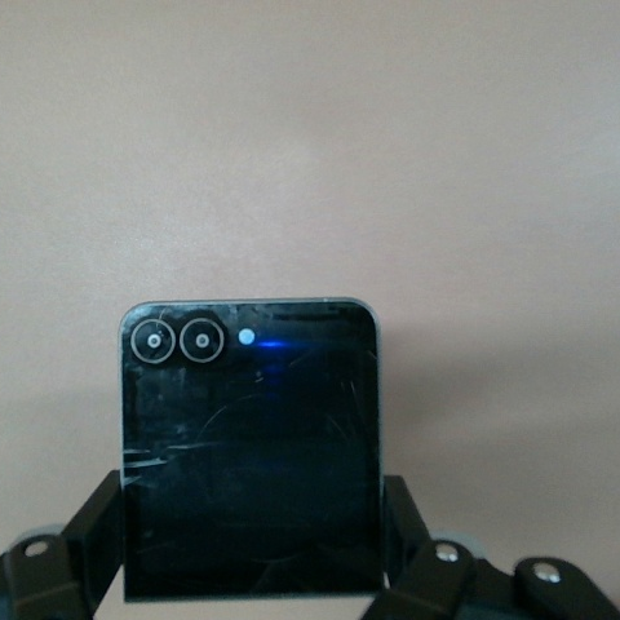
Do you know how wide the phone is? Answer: 7.0 cm
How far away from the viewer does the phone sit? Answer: 13.6 cm
